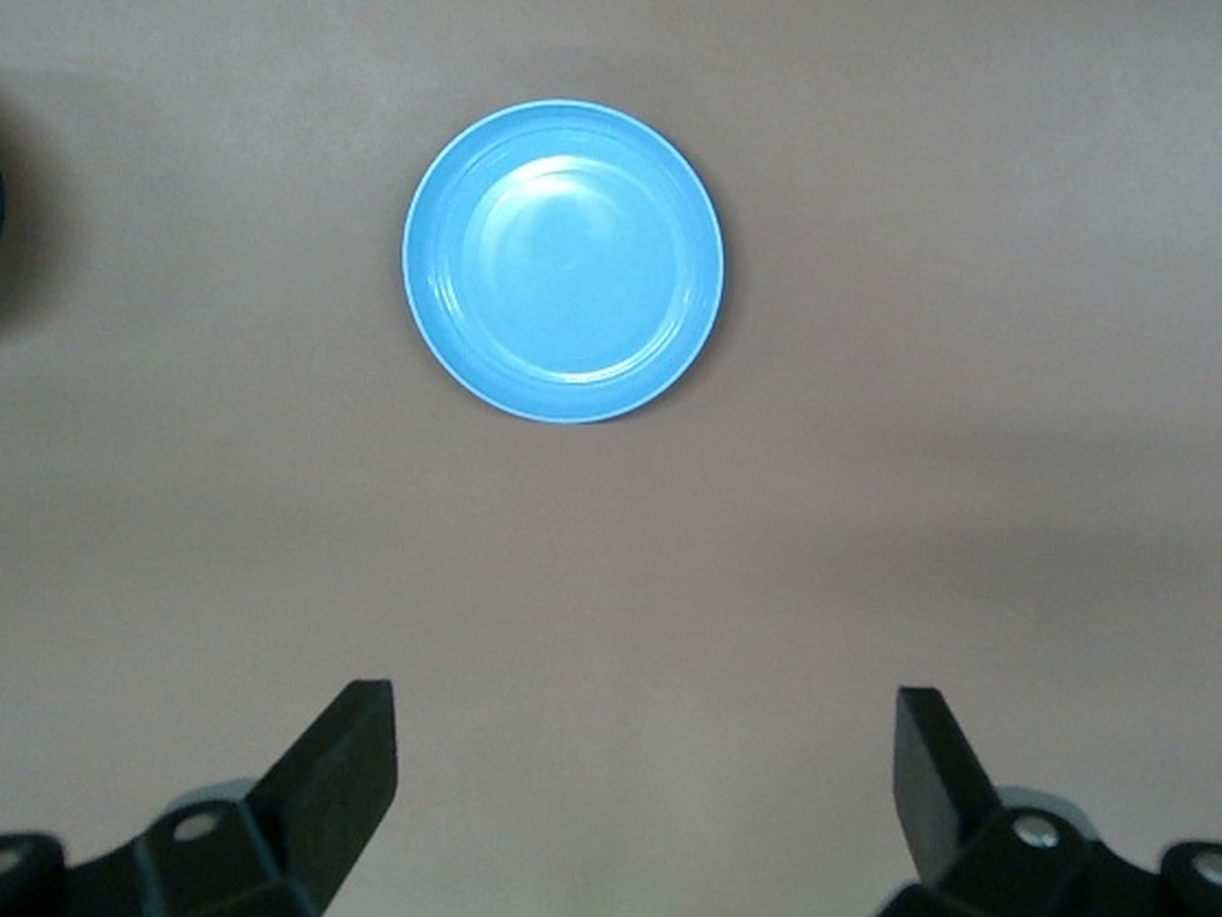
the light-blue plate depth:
53.9cm
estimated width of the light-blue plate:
19.9cm
